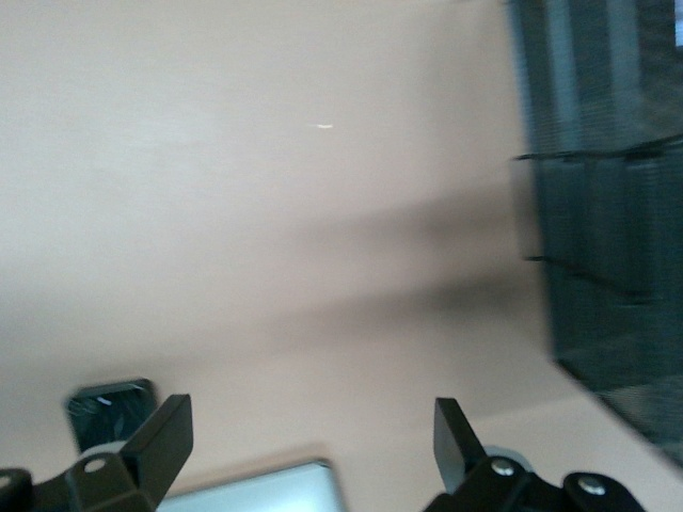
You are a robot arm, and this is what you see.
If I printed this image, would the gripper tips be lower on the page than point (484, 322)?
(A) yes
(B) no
(A) yes
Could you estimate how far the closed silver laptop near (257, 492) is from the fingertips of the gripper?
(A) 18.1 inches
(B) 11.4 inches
(B) 11.4 inches
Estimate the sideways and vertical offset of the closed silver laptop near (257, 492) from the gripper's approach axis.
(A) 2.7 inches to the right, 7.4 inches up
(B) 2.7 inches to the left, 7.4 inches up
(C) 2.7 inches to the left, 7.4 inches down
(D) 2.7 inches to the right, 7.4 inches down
(C) 2.7 inches to the left, 7.4 inches down
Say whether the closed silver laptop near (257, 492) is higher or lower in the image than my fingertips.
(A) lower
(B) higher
(A) lower
